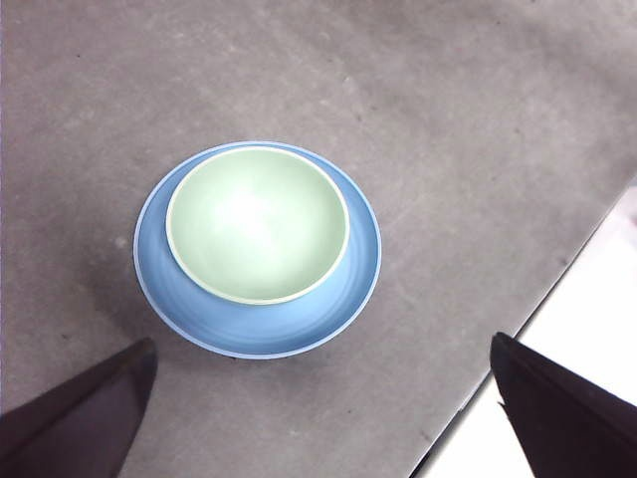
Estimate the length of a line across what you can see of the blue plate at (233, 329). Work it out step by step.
True size ≈ 20.0 cm
Edge pixels: (133, 249), (380, 249)
Size in the image = 380 - 133 = 247 px
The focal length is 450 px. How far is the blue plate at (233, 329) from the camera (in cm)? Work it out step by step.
Distance from the camera = focal length * true size / size in the image = 450 * 20.0 / 247 = 36.4 cm
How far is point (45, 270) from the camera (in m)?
0.36
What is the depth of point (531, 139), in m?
0.51
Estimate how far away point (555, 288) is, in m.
0.42
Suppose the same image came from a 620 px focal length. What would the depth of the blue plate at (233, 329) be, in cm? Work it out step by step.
Distance from the camera = focal length * true size / size in the image = 620 * 20.0 / 247 = 50.2 cm
